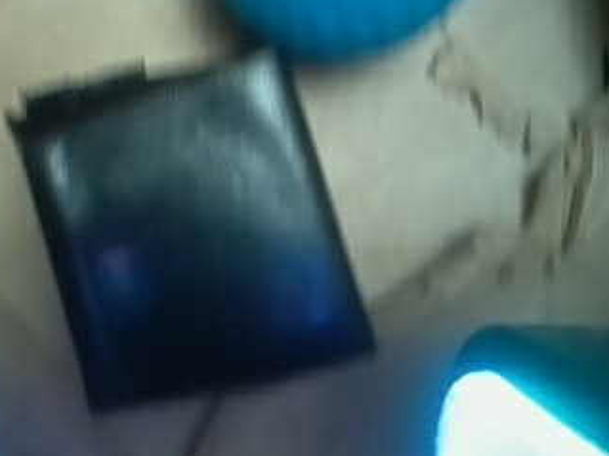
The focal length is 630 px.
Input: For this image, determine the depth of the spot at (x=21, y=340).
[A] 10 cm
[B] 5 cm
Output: [A]
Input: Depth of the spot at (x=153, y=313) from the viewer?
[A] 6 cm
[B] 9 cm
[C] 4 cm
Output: [B]
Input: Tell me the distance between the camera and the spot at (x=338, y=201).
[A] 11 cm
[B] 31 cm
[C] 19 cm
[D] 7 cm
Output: [A]
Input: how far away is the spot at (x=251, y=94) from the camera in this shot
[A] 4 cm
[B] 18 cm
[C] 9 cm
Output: [C]
